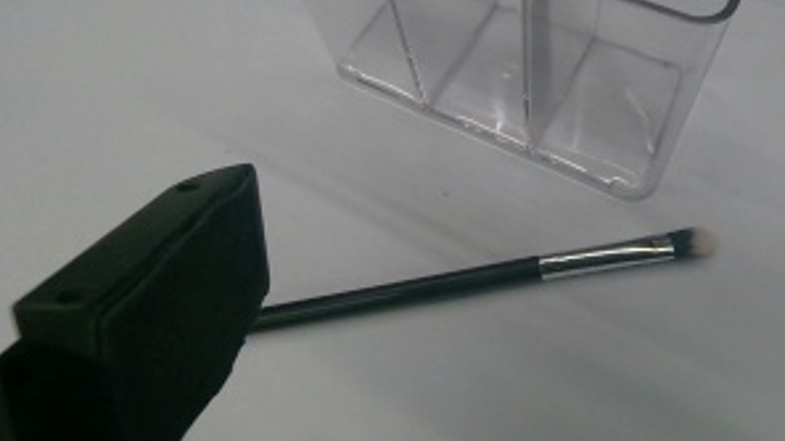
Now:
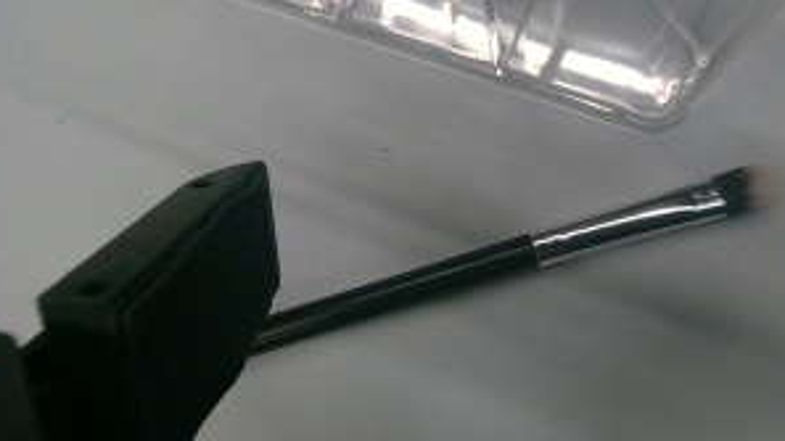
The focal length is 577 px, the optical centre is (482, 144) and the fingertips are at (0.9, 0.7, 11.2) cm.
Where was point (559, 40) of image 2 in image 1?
[571, 136]
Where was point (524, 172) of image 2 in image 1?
[538, 217]
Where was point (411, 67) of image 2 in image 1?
[468, 142]
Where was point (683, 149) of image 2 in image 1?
[651, 213]
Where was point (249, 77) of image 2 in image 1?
[358, 137]
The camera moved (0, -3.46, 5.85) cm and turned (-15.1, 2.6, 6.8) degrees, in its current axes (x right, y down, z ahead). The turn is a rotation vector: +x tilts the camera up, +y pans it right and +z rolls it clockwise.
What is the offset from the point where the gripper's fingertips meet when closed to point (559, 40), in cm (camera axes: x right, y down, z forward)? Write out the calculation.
In image 1: (571, 136)
Lens distortion: small
Corrected for the turn = (571, 136) rotated by (15.1, -2.6, -6.8) degrees = (537, -29)
Disparity in y = -29 − 40 = -69 px
Pixels from centre = -29 − 144 = -173 px
Depth = (focal length × move down − pixels from centre × move ahead) / disparity = (577 × (-3.46) − (-173) × 5.85) / (-69) = (-1996.42 − (-1012.05)) / (-69) = -984.37 / (-69) = 14.3 cm
Right of the camera = (x − centre x) × depth / focal length = (559 − 482) × 14.3 / 577 = 1.9 cm
Down from the camera = (y − centre y) × depth / focal length = (40 − 144) × 14.3 / 577 = -2.6 cm
Offset = (right, down, depth) − fingertips = (1.9, -2.6, 14.3) − (0.9, 0.7, 11.2) = (1.0, -3.3, 3.1) cm
Is that point where the fingertips would close? no
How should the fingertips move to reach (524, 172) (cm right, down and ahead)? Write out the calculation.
In image 1: (538, 217)
Lens distortion: small
Corrected for the turn = (538, 217) rotated by (15.1, -2.6, -6.8) degrees = (511, 59)
Disparity in y = 59 − 172 = -113 px
Pixels from centre = 59 − 144 = -85 px
Depth = (focal length × move down − pixels from centre × move ahead) / disparity = (577 × (-3.46) − (-85) × 5.85) / (-113) = (-1996.42 − (-497.25)) / (-113) = -1499.17 / (-113) = 13.3 cm
Right of the camera = (x − centre x) × depth / focal length = (524 − 482) × 13.3 / 577 = 1.0 cm
Down from the camera = (y − centre y) × depth / focal length = (172 − 144) × 13.3 / 577 = 0.6 cm
Offset = (right, down, depth) − fingertips = (1.0, 0.6, 13.3) − (0.9, 0.7, 11.2) = (0.1, -0.1, 2.1) cm
Is that point where the fingertips would close? no
